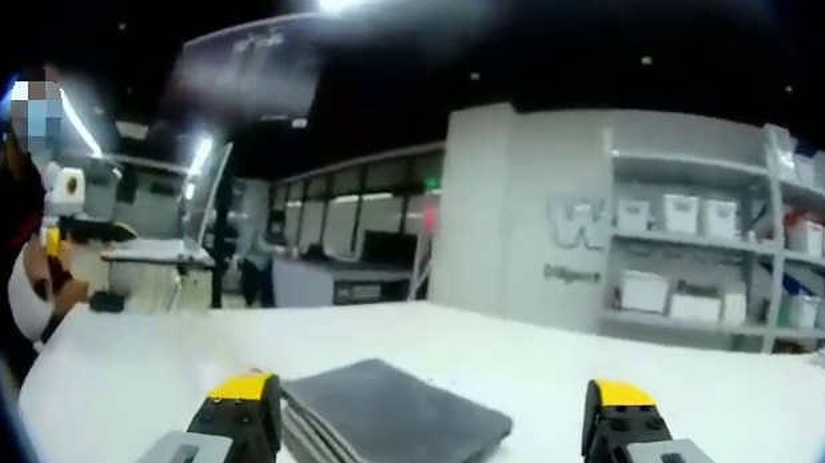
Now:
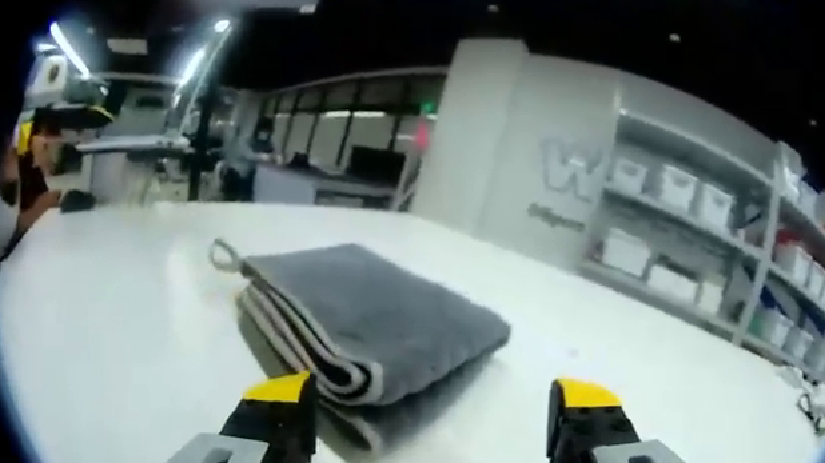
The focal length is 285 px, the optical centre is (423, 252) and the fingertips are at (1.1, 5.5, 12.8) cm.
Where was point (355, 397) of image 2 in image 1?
out of view
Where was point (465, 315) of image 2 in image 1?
[468, 418]
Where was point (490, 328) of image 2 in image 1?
[492, 426]
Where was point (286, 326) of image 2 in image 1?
[321, 442]
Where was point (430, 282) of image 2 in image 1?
[439, 389]
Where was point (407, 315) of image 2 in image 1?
[417, 425]
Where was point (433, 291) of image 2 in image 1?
[440, 398]
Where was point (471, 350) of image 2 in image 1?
[473, 448]
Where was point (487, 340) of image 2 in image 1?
[489, 437]
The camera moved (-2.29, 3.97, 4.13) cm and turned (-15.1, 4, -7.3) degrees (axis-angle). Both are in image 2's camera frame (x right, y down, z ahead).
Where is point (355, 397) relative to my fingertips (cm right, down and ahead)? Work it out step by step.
In image 1: out of view, so can't triangulate
Depth: about 11.0 cm
Right of the camera: about -3.0 cm
Down from the camera: about 6.3 cm
From the fingertips = (right, down, depth) - fingertips = (-3.0, 6.3, 11.0) - (1.1, 5.5, 12.8) = (-4.1, 0.8, -1.8) cm
Between the fingers? maybe
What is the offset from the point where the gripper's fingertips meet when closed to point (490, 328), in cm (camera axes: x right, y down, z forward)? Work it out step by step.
In image 1: (492, 426)
Lens distortion: too large to triangulate
Depth: about 20.2 cm
Right of the camera: about 5.0 cm
Down from the camera: about 5.7 cm
From the fingertips = (right, down, depth) - fingertips = (5.0, 5.7, 20.2) - (1.1, 5.5, 12.8) = (3.9, 0.2, 7.4) cm
Between the fingers? no
